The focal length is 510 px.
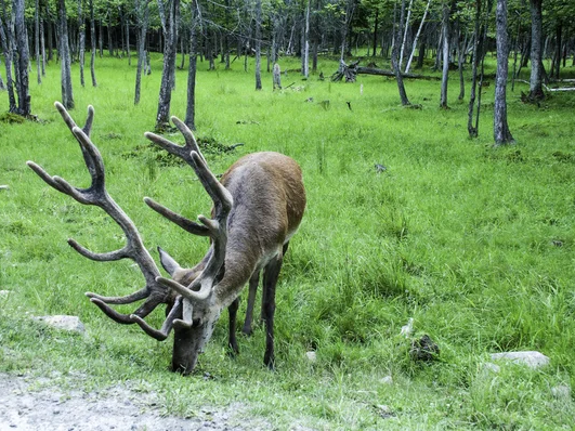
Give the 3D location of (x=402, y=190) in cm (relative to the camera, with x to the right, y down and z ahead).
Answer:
(211, -47, 948)

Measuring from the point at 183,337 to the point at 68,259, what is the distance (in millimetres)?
3542

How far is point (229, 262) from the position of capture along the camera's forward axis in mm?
4181

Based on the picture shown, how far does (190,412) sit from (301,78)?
3458cm

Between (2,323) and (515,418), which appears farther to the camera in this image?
(2,323)

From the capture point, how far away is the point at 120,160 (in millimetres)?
11238

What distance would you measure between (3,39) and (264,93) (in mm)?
11601

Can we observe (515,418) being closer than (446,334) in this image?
Yes

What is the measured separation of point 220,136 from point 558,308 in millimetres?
10263

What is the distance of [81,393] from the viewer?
3.06m

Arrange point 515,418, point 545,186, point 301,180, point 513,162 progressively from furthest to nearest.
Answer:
point 513,162 > point 545,186 > point 301,180 > point 515,418

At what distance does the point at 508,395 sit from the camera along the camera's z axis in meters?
3.74

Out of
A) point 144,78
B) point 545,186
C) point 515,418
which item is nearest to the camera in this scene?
point 515,418

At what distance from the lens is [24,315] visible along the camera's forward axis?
4.32 m

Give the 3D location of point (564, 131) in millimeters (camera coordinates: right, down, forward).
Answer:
(8122, -2459, 15060)

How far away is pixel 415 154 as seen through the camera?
12.4m

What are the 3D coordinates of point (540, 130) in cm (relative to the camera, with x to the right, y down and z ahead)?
(758, -254, 1538)

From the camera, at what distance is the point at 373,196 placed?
9.08m

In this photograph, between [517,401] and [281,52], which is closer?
[517,401]

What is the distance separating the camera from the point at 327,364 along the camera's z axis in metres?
4.58

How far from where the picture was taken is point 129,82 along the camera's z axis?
29.5 meters

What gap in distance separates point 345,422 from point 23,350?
7.44ft

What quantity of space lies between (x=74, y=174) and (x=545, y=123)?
45.6ft
